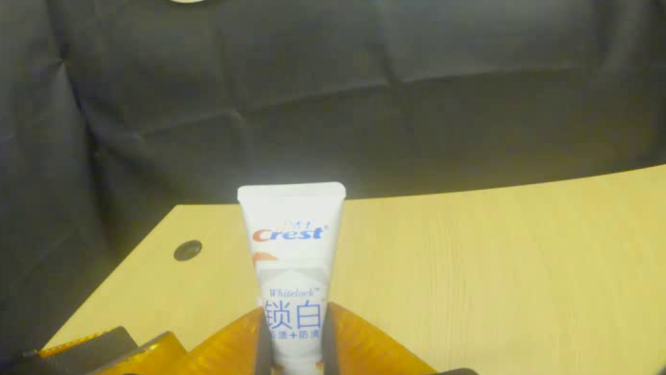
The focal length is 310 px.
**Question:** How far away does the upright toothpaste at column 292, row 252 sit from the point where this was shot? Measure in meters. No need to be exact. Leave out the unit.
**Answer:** 0.12

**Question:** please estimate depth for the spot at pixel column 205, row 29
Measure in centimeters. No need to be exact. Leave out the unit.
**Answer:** 49

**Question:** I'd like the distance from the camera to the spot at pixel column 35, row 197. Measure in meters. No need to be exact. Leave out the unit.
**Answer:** 0.52

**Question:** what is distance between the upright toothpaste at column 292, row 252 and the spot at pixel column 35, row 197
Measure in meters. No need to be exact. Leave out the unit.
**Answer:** 0.85

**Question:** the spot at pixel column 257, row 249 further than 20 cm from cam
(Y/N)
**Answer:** N

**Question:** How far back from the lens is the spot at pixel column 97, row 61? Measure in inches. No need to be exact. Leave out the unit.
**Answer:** 22

